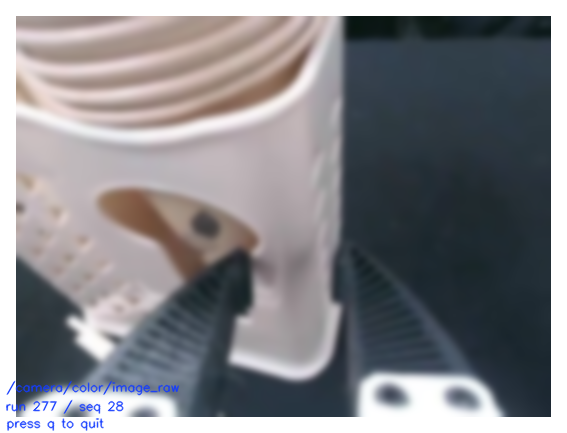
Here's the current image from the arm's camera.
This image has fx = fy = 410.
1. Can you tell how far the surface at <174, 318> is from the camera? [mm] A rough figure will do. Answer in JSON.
{"estimate_mm": 100}
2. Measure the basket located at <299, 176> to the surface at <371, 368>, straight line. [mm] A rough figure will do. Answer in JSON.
{"estimate_mm": 50}
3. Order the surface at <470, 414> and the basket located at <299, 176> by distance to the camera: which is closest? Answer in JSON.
{"estimate": "surface at <470, 414>"}
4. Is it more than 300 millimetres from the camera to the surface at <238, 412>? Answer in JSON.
{"estimate": false}
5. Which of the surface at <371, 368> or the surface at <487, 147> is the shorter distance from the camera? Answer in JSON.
{"estimate": "surface at <371, 368>"}
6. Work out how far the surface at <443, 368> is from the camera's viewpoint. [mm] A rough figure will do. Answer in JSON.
{"estimate_mm": 87}
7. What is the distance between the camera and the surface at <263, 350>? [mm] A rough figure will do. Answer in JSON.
{"estimate_mm": 199}
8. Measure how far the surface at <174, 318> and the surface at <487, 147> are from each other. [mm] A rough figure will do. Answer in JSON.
{"estimate_mm": 249}
